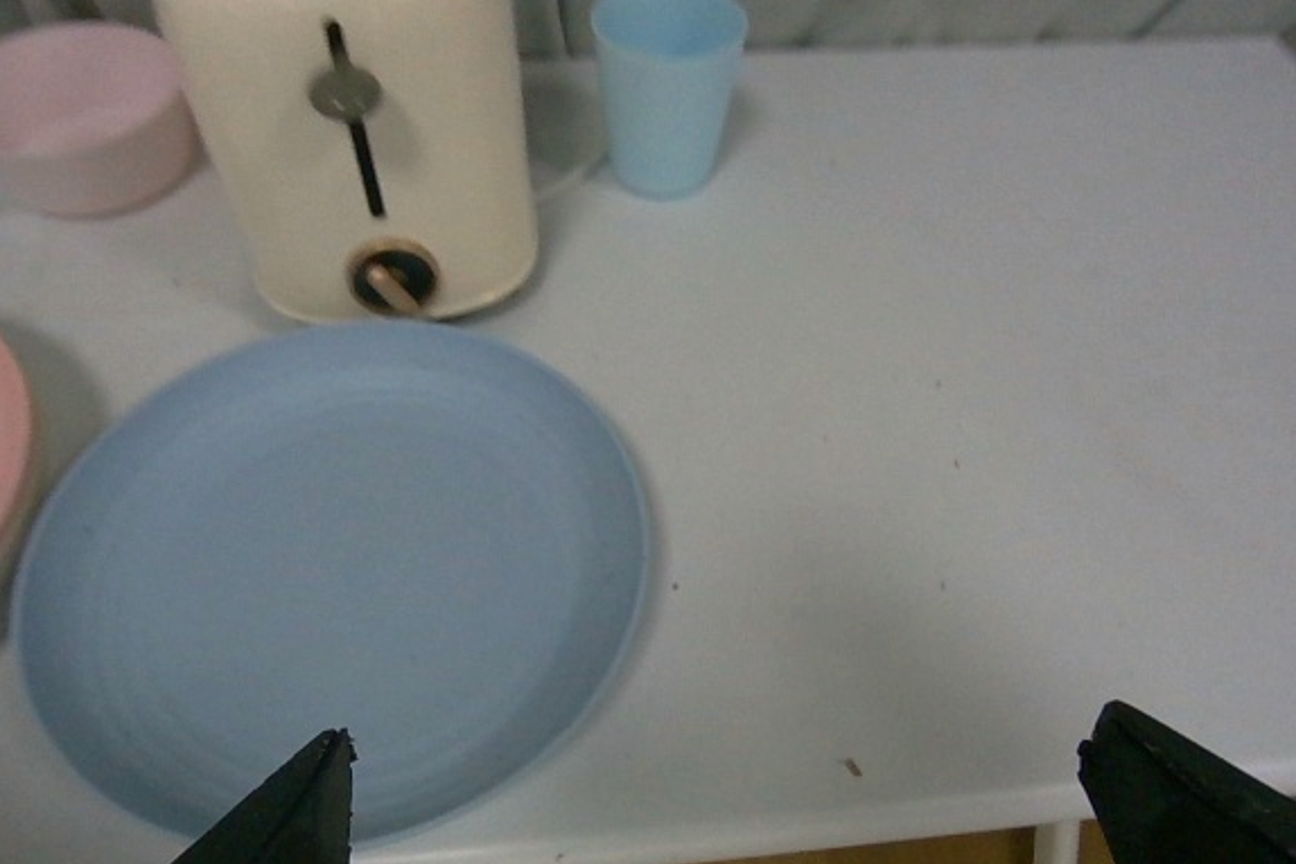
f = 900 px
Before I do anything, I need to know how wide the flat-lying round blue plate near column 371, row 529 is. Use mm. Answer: Around 224 mm across.
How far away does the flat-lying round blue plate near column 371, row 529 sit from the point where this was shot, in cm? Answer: The camera is 36.2 cm from the flat-lying round blue plate near column 371, row 529.
